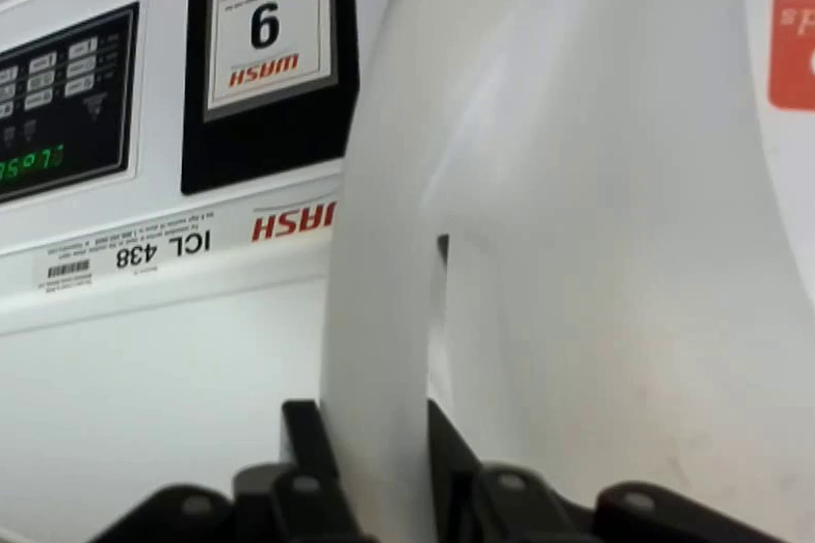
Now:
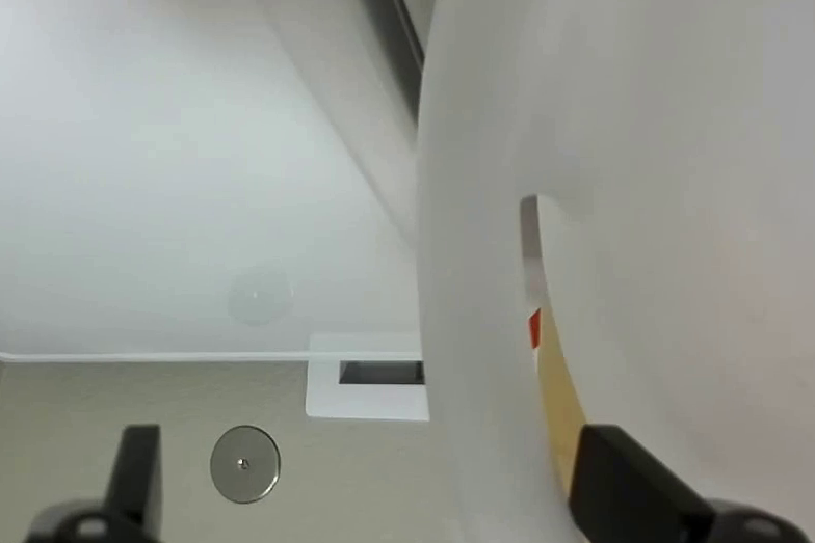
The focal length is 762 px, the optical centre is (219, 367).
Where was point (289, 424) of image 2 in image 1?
out of view
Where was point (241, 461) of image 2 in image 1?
out of view
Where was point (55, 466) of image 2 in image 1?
out of view
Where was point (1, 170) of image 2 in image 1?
[159, 406]
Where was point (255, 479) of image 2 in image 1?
out of view
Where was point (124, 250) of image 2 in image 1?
[228, 467]
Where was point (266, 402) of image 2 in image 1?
out of view
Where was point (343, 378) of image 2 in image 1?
out of view
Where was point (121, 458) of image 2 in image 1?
on the gripper
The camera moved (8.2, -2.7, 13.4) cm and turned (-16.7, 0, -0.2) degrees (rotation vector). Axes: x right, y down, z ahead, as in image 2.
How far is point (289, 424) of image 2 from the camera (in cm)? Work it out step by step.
In image 1: out of view, so can't triangulate
Depth by eye ~ 102.3 cm
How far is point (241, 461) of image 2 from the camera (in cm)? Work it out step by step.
In image 1: out of view, so can't triangulate
Depth by eye ~ 104.5 cm
